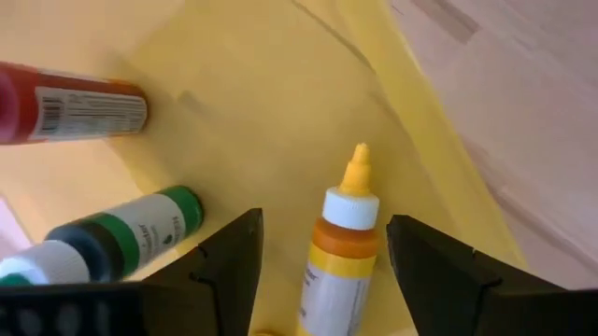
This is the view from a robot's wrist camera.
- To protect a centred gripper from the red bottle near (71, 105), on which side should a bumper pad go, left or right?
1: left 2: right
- 1
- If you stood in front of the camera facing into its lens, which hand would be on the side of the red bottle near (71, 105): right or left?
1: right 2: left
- 1
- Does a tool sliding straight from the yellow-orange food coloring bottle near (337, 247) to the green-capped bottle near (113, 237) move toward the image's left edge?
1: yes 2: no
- 1
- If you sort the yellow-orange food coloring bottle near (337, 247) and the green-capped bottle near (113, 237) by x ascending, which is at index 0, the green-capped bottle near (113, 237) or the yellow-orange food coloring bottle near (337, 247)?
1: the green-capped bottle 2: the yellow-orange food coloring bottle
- 1
